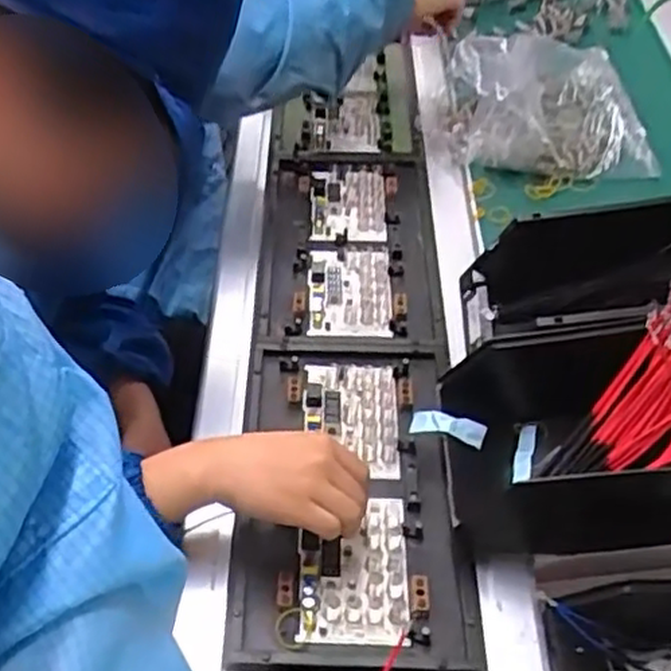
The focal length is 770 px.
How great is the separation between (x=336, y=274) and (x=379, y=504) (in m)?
0.298

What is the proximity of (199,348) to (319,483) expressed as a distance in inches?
24.44

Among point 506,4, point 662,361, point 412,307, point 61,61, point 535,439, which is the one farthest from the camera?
point 506,4

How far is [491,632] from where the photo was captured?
0.586m

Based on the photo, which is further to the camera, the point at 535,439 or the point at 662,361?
the point at 535,439

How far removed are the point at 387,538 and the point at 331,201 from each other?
0.471m

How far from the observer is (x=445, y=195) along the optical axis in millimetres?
1012

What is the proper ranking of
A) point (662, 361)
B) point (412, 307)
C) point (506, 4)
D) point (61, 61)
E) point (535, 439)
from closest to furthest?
point (61, 61)
point (662, 361)
point (535, 439)
point (412, 307)
point (506, 4)

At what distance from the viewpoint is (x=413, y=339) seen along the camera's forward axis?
81.8 centimetres

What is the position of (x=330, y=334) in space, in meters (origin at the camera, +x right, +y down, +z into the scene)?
(-0.006, 0.000, 0.824)

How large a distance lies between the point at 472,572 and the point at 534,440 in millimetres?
152

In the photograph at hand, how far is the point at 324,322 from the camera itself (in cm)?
83.1

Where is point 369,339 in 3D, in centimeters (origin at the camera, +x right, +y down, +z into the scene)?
(3.5, 0.6, 81.8)

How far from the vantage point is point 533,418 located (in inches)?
28.58

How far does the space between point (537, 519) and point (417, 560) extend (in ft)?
0.348

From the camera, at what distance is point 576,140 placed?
100.0 cm

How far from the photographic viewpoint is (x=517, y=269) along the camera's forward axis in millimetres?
816

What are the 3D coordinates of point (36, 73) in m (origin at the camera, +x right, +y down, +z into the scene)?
(-0.221, -0.192, 0.582)

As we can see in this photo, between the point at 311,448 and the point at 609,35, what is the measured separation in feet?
2.755

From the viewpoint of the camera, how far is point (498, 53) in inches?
40.65

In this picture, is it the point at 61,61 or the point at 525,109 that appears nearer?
the point at 61,61

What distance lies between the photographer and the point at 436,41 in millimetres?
1121

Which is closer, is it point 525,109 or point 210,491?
point 210,491
